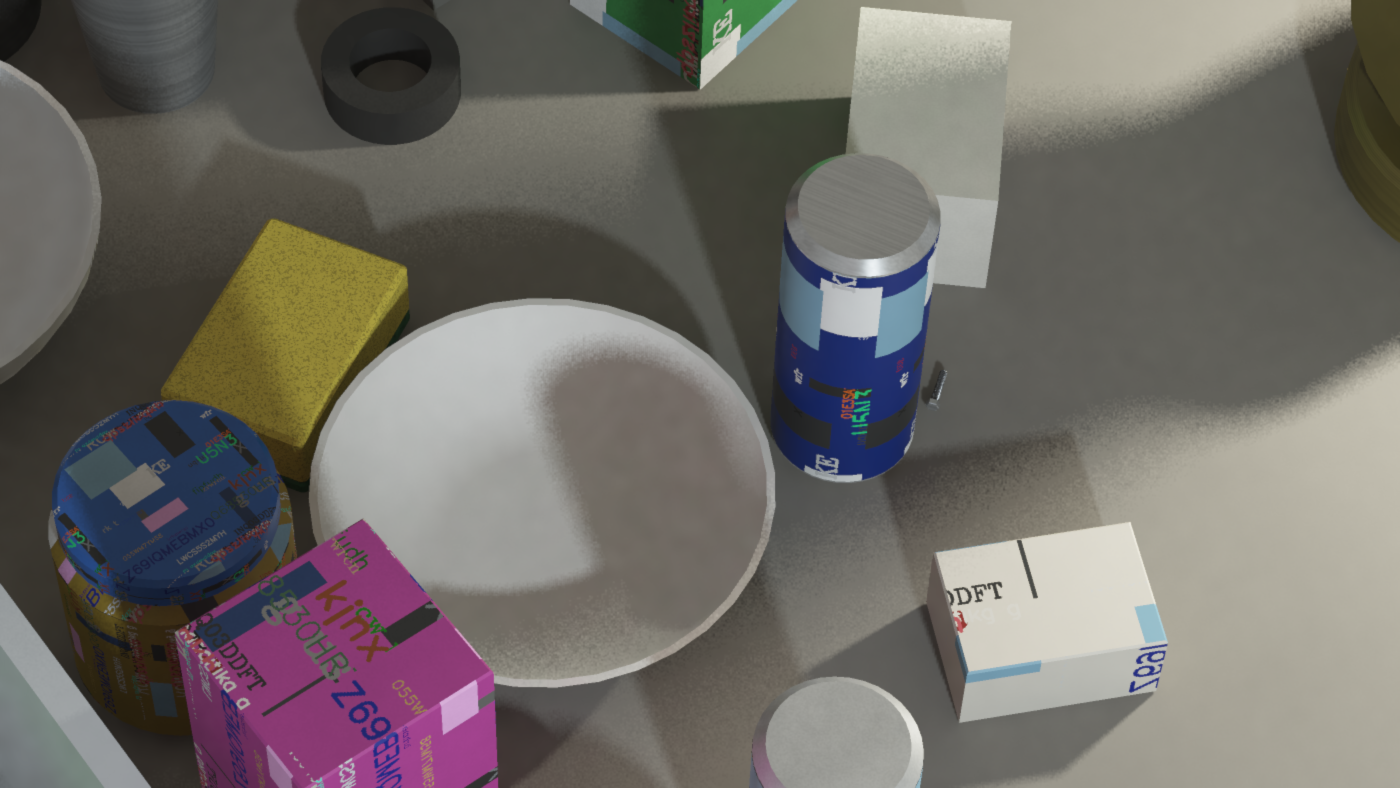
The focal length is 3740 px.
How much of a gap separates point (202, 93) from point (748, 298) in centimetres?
23.3

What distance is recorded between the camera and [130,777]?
3.595 feet

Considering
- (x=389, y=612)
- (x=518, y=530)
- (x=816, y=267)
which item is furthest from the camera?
(x=518, y=530)

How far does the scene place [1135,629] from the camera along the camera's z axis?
1.293m

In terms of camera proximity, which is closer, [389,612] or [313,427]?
[389,612]

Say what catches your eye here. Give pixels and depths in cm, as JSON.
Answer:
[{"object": "bowl", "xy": [554, 483], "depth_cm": 135.7}, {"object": "box", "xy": [1045, 622], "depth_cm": 129.3}]

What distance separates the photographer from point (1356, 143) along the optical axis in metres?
1.427

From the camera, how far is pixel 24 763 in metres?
1.188

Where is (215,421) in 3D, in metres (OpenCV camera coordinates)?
(-0.163, 0.009, 1.255)

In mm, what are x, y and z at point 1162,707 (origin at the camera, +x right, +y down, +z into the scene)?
(163, 110, 1315)

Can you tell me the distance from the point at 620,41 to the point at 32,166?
23.8 centimetres

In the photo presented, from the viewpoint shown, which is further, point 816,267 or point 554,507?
point 554,507

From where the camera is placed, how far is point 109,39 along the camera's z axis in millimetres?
1415

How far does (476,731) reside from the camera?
3.621 ft

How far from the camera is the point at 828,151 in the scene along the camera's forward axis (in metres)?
1.454

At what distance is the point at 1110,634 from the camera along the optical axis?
1.291 meters

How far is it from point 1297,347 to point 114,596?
1.513ft

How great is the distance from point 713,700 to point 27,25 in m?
0.402
